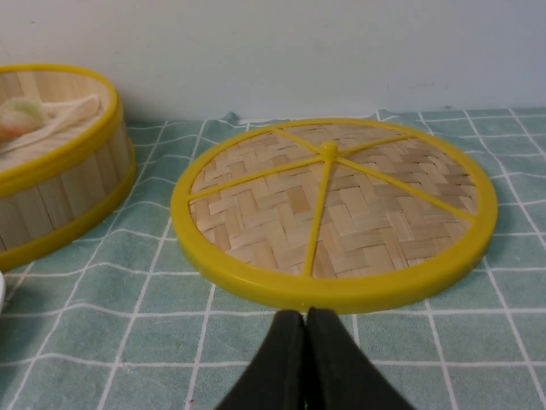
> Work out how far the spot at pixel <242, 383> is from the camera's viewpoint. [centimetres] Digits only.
8.4
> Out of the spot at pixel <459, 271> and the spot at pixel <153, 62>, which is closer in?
spot at pixel <459, 271>
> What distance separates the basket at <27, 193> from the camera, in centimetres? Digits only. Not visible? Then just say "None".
36.6
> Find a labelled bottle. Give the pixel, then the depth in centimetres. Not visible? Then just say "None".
None
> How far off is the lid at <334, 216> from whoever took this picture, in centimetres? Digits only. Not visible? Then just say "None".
36.3
